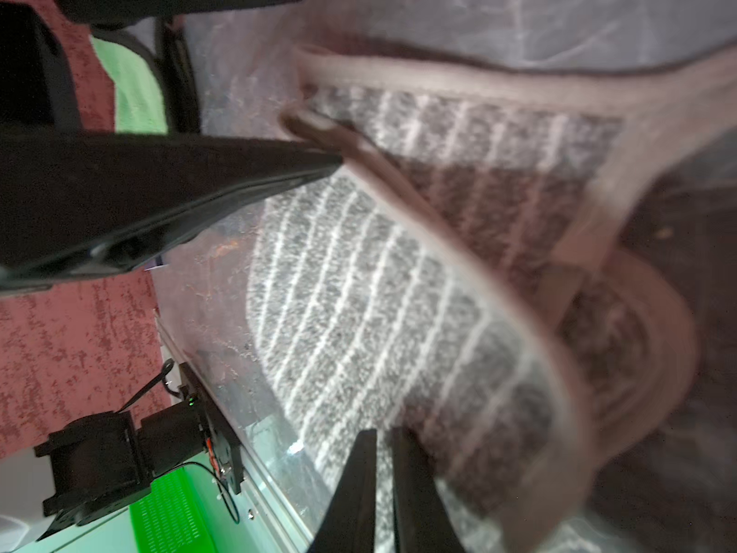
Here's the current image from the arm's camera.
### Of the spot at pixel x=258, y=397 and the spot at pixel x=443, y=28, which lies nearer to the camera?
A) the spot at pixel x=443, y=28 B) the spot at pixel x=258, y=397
A)

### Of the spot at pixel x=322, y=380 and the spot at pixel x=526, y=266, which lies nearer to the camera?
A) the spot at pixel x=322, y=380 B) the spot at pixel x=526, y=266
B)

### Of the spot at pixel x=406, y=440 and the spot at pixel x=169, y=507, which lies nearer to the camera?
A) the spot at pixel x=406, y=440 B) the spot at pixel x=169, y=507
A)

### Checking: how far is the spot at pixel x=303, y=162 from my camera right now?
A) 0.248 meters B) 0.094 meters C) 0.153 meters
B)

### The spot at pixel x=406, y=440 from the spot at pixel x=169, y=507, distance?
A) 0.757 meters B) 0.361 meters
A)

